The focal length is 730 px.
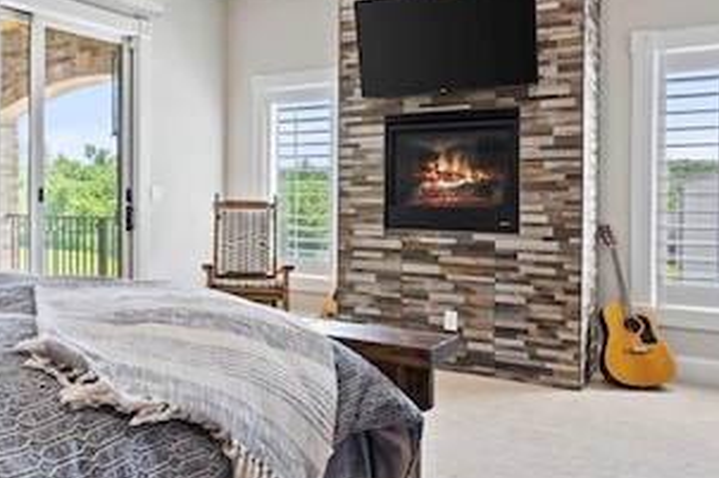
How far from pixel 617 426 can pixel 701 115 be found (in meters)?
1.92

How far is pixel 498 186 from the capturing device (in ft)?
15.1

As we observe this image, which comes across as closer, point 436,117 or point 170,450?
point 170,450

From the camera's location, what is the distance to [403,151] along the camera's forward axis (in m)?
4.85

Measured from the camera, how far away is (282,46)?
5.75m

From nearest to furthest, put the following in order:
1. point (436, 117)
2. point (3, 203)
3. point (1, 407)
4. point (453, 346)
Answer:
1. point (1, 407)
2. point (453, 346)
3. point (3, 203)
4. point (436, 117)

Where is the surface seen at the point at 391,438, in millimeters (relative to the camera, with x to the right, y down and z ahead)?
(55, 420, 1638)

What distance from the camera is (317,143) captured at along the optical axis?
225 inches

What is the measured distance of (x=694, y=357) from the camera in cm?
462

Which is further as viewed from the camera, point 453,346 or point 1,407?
point 453,346

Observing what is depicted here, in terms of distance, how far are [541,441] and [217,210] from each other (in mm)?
2771

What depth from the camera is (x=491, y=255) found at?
4600mm

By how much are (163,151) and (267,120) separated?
0.98 meters

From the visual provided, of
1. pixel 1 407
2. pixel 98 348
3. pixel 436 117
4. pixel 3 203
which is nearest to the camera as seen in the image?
pixel 1 407

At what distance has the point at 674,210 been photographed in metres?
4.64

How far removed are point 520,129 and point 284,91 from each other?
2019mm

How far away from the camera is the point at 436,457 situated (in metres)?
3.12

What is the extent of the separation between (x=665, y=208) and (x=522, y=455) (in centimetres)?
209

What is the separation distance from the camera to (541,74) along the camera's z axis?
443 cm

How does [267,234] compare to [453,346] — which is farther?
[267,234]

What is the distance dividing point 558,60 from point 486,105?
1.53ft

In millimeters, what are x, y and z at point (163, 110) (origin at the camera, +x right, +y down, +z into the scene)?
(-1454, -952, 5218)

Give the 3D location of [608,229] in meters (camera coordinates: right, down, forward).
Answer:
(1.41, -0.07, 4.72)
